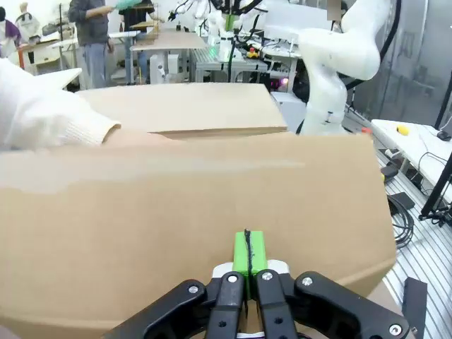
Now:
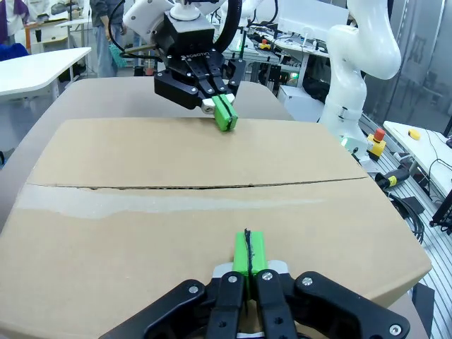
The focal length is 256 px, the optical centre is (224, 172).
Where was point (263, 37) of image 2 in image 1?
[251, 46]
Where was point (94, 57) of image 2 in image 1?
[86, 77]
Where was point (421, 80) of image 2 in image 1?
[412, 75]
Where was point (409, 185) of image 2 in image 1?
[400, 181]
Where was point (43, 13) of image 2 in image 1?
[34, 34]
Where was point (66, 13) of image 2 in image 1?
[56, 33]
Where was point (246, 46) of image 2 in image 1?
[234, 56]
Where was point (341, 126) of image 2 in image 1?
[324, 130]
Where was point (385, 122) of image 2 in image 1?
[373, 121]
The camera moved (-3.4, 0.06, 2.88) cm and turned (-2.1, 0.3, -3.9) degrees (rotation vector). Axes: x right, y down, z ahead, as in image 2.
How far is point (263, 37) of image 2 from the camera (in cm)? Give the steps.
Same point in image 1: (251, 46)
Lens distortion: too large to triangulate
Estimated depth ≈ 218.3 cm
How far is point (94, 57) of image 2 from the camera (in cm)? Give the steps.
Same point in image 1: (86, 77)
Lens distortion: too large to triangulate
Estimated depth ≈ 301.8 cm
